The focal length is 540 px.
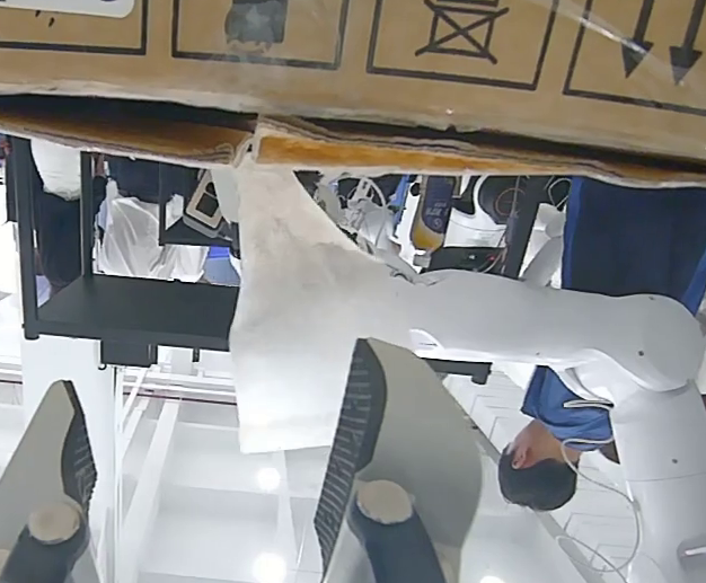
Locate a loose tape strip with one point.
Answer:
(282,305)

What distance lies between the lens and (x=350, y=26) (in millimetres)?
108

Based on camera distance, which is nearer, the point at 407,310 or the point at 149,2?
the point at 149,2

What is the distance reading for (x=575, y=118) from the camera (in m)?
0.12

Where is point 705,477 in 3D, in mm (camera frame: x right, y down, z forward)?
(331, 179, 556)

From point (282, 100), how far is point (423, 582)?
8.8cm

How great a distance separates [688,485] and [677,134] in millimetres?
547

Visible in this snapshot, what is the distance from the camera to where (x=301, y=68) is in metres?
0.11

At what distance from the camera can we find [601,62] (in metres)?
0.12

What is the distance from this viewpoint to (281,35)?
0.350 ft

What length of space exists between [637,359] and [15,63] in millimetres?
557

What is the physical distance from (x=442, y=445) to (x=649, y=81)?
8.1 cm

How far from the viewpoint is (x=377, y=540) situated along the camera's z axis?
0.08 m

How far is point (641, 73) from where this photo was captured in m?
0.12

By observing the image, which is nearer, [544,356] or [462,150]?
[462,150]

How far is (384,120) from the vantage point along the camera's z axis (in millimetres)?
115

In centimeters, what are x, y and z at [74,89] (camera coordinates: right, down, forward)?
(-5.5, -4.0, 10.3)

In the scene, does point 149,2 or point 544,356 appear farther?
point 544,356
